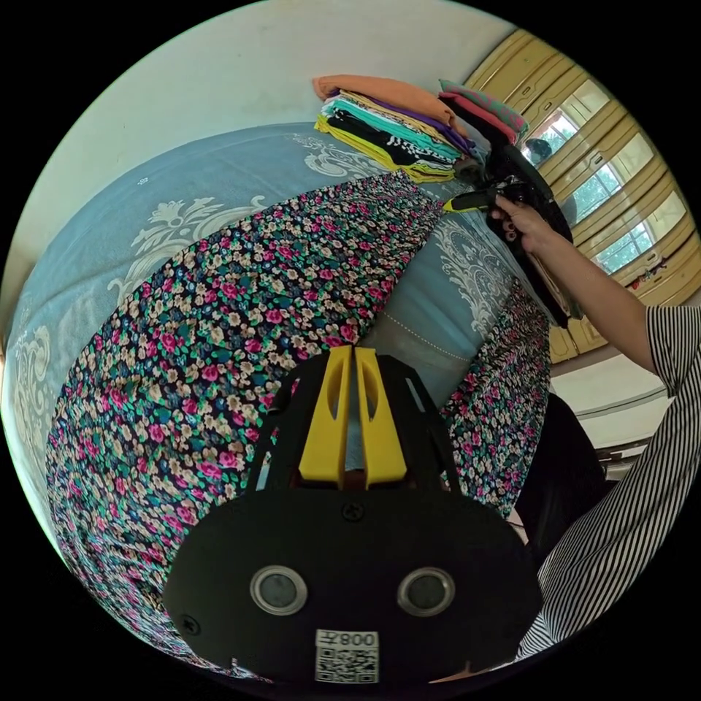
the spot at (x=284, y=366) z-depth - 166 millimeters
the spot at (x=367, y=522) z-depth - 44 millimeters
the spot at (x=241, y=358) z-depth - 155 millimeters
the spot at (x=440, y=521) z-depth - 43 millimeters
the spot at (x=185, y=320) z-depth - 146 millimeters
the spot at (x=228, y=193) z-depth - 209 millimeters
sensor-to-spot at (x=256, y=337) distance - 165 millimeters
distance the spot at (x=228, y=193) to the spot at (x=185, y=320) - 219 millimeters
